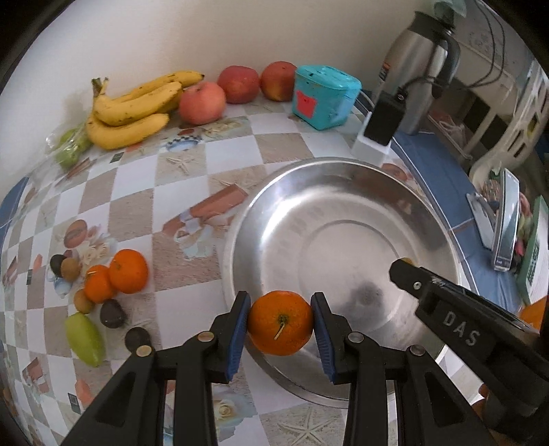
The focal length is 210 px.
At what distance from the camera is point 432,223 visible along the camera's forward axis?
190mm

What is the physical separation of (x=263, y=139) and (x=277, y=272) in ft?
0.59

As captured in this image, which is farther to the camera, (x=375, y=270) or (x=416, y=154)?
(x=416, y=154)

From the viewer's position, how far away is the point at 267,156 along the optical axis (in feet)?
0.79

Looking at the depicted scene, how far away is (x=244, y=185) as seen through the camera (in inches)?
8.65

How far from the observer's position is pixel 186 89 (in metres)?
0.23

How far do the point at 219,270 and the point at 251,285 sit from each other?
0.118ft

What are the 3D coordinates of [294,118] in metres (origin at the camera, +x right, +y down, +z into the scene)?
(0.025, -0.191, 0.288)

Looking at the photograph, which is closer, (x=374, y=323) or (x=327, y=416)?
(x=327, y=416)

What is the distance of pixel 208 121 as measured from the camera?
0.26 metres

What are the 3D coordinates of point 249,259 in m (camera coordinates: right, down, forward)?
(-0.023, 0.015, 0.172)

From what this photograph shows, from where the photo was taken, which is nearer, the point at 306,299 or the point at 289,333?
the point at 289,333

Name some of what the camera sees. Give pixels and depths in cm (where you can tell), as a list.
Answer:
- big shiny steel bowl [343, 220]: 21.3 cm
- round orange fruit [280, 323]: 9.6 cm
- checkered tablecloth [192, 178]: 21.9 cm
- green mango-shaped fruit [84, 338]

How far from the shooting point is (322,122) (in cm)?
26.6

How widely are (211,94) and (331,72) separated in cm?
17.0

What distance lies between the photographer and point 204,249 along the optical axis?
0.19 meters

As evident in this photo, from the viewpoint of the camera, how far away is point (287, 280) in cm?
18.0

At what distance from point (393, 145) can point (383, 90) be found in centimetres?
12.6
